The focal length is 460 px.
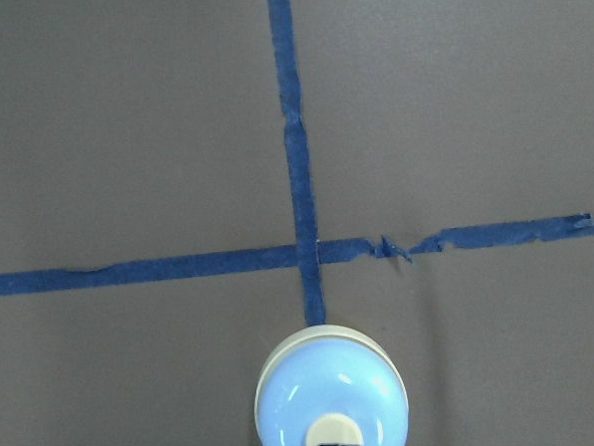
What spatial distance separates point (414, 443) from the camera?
8.11 inches

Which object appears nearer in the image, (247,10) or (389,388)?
(389,388)

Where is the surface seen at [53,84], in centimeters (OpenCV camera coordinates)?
(-11.1, -6.3, 21.2)

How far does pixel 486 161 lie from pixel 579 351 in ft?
0.307

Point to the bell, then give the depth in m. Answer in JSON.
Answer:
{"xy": [331, 395], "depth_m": 0.170}

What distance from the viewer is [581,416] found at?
205 mm

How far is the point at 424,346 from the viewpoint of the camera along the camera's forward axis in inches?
8.14

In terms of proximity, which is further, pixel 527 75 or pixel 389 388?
pixel 527 75

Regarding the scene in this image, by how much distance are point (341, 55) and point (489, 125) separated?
0.241 ft

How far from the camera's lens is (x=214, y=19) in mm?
211

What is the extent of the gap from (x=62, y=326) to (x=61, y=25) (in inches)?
5.42

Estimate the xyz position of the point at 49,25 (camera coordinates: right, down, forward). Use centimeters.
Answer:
(-11.3, -9.1, 21.2)

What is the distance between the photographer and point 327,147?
0.685ft

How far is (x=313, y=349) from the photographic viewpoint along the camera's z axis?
0.179 meters

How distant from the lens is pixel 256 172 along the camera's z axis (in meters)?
0.209

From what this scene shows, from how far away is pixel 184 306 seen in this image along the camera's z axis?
0.209 metres

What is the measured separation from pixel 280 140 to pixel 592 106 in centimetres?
14.0
